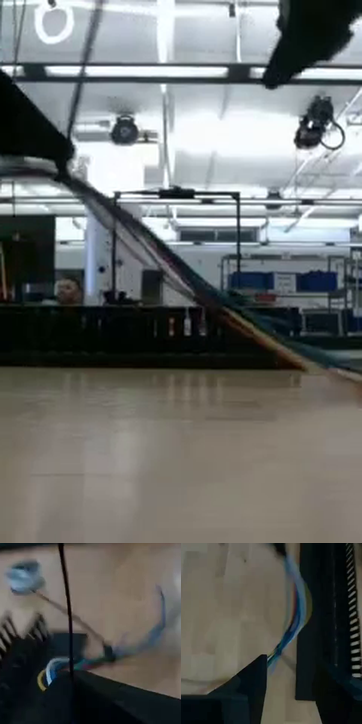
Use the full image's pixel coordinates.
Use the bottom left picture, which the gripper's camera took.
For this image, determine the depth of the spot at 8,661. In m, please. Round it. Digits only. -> 0.25
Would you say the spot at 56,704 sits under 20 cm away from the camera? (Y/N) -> Y
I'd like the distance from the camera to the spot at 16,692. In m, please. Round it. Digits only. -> 0.26
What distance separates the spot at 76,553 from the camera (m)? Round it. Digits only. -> 0.54
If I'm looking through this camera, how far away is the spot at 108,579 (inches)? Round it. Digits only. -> 17
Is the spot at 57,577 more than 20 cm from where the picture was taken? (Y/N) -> Y
